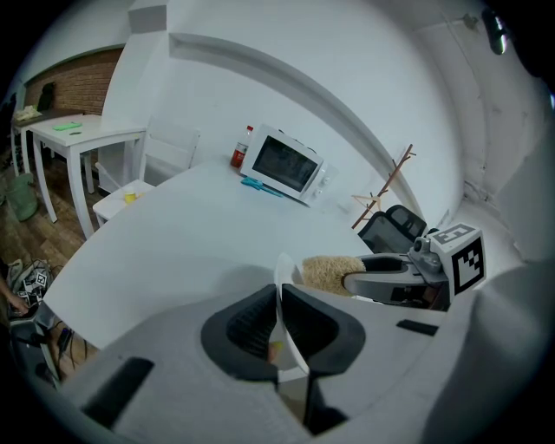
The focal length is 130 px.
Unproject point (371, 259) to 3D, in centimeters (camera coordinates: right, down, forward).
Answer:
(15.2, 6.3, 18.0)

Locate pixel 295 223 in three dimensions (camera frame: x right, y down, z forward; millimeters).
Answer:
(63, 8, 446)

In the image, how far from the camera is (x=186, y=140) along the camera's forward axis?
58.1 cm

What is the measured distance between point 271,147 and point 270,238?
0.415 m

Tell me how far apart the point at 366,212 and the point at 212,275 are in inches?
55.22

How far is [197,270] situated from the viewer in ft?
0.520

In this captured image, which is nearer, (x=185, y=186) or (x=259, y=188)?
(x=185, y=186)

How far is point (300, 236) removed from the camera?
386mm

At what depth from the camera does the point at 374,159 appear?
1.067 metres

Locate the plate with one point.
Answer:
[287, 349]

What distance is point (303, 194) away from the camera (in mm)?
650

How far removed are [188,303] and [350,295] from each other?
0.202 meters

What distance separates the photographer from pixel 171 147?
580 millimetres

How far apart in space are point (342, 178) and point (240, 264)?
1.254 m

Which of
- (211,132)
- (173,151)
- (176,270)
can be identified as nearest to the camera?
(176,270)

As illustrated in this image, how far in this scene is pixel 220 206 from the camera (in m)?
0.310

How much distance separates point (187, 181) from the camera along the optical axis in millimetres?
326

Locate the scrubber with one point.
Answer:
[332, 273]

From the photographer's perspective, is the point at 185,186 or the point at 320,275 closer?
the point at 320,275
